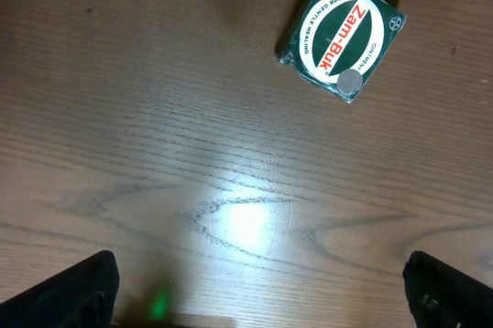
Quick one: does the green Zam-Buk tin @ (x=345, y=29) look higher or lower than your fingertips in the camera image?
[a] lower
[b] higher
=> b
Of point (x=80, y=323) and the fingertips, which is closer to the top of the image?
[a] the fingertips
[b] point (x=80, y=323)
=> a
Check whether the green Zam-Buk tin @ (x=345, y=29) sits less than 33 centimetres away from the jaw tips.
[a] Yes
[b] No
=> a
